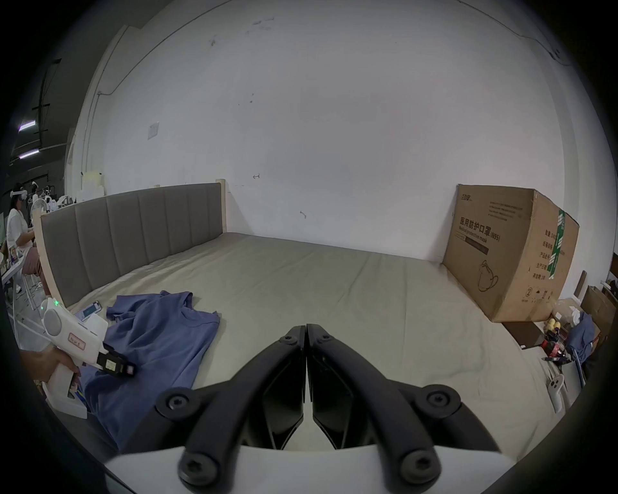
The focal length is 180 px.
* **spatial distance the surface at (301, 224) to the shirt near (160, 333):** 94.5 centimetres
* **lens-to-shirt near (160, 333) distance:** 33.1 centimetres
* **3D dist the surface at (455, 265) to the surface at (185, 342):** 120.6 centimetres
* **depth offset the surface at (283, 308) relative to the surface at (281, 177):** -55.8 centimetres
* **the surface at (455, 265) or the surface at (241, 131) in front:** The surface at (455, 265)
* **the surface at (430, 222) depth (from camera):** 93.3 centimetres
